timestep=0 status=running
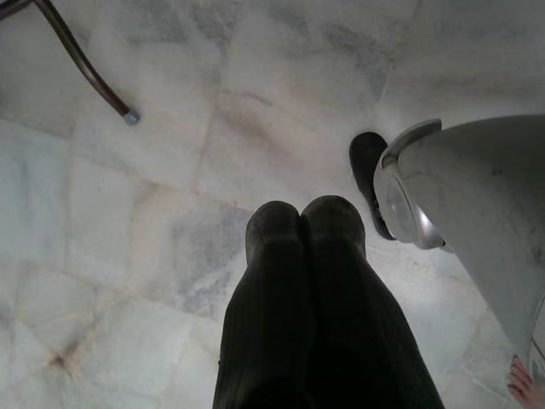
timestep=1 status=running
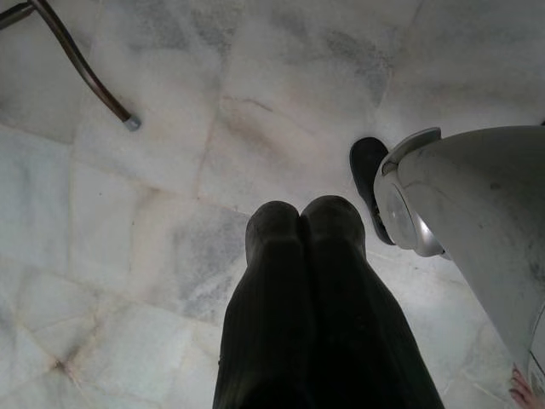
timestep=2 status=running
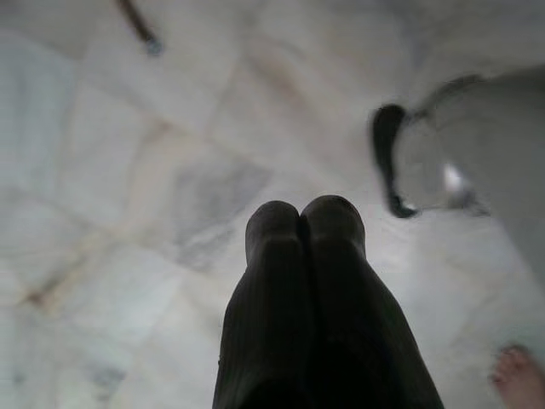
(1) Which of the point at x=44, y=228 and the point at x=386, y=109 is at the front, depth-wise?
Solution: the point at x=386, y=109
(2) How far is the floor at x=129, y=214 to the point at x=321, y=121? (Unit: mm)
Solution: 401 mm
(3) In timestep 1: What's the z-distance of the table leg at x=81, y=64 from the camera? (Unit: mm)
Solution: 558 mm
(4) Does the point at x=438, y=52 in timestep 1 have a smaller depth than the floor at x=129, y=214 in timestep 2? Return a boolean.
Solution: true
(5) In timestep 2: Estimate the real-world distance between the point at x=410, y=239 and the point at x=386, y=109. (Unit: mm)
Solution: 229 mm
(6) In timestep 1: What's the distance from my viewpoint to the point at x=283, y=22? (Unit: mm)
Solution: 595 mm
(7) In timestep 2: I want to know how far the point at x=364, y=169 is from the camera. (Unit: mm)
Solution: 593 mm
